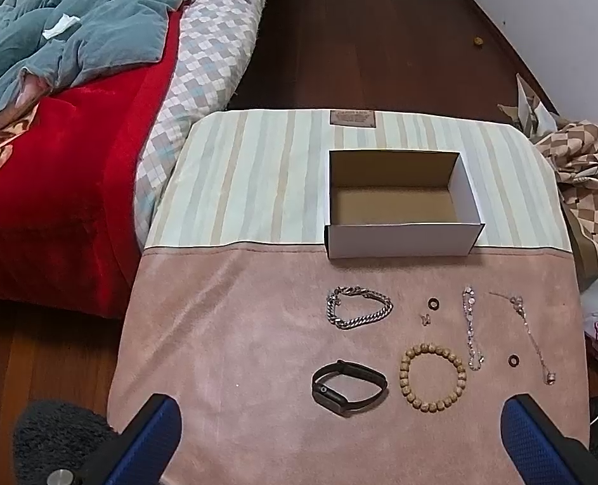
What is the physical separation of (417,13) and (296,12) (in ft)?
2.184

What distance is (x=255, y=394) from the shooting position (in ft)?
1.293

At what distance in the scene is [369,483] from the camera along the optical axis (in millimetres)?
332

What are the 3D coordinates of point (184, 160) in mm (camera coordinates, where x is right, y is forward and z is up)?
(-185, 599, 134)

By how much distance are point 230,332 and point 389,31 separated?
5.887 ft

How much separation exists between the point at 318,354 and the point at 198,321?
0.485ft

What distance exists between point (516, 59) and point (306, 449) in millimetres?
1824

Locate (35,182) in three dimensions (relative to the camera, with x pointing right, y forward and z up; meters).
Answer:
(-0.451, 0.549, 0.114)

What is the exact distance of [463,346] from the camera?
401mm

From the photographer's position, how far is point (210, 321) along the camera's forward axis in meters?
0.445

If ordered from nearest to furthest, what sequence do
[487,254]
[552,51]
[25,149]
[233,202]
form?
[487,254] < [233,202] < [25,149] < [552,51]

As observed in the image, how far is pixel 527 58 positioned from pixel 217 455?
1809 mm

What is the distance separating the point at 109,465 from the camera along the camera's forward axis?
0.074 metres

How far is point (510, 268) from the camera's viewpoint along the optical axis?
1.479 feet

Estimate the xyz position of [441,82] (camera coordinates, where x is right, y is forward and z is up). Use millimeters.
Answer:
(564, 1433, 674)

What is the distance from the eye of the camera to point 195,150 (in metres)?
0.610

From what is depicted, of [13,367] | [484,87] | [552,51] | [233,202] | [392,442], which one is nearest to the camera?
[392,442]

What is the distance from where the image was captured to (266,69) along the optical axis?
5.051 feet

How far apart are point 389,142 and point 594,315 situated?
0.649 meters

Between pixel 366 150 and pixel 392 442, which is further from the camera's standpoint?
pixel 366 150

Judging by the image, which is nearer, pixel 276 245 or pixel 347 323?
pixel 347 323

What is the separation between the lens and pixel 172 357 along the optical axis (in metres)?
0.424

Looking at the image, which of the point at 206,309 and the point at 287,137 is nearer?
the point at 206,309
